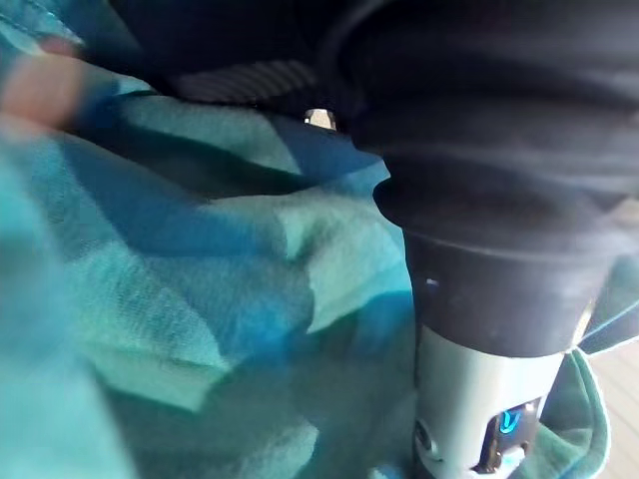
<question>how far away is the point at (x=480, y=246) from the camera in this shot
Answer in cm.</question>
<answer>Approximately 5.2 cm</answer>
<question>how far away is the point at (x=24, y=53) from the camera in this shot
Answer in cm.</question>
<answer>Approximately 11.2 cm</answer>
<question>how far away is the point at (x=360, y=56) from the camera in this shot
Answer in cm.</question>
<answer>Approximately 6.0 cm</answer>
